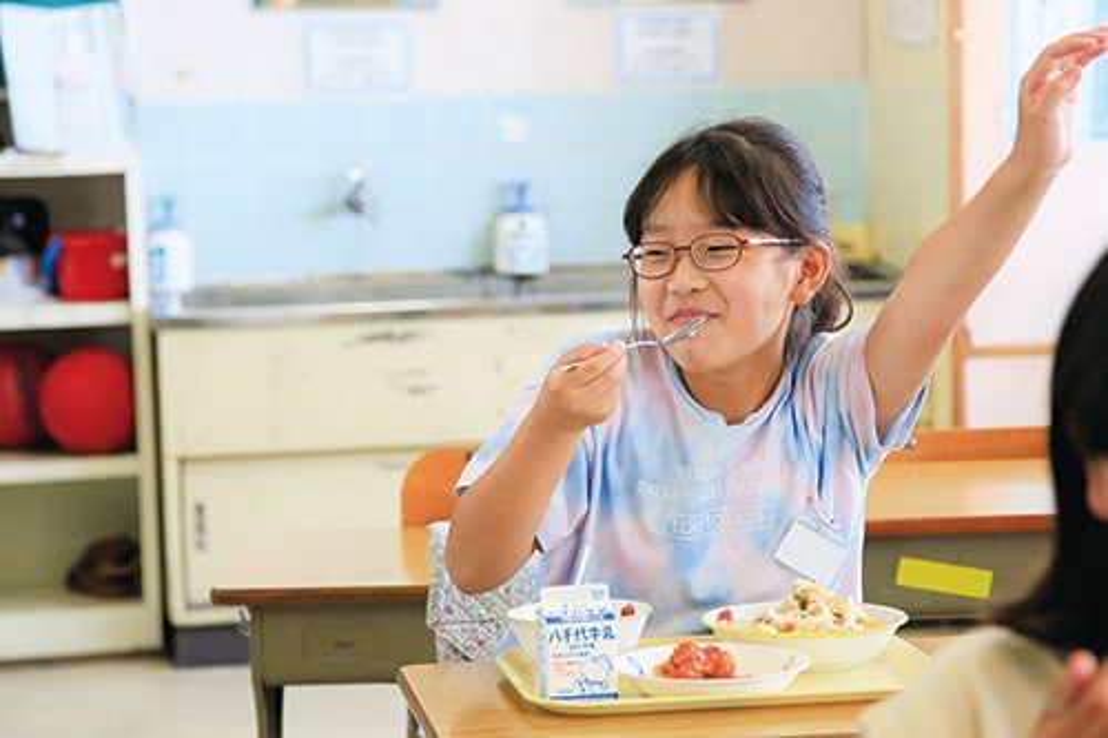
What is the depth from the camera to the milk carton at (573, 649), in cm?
208.6
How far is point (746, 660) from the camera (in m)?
2.145
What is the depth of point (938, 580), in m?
3.273
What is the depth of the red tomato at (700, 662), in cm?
213.9
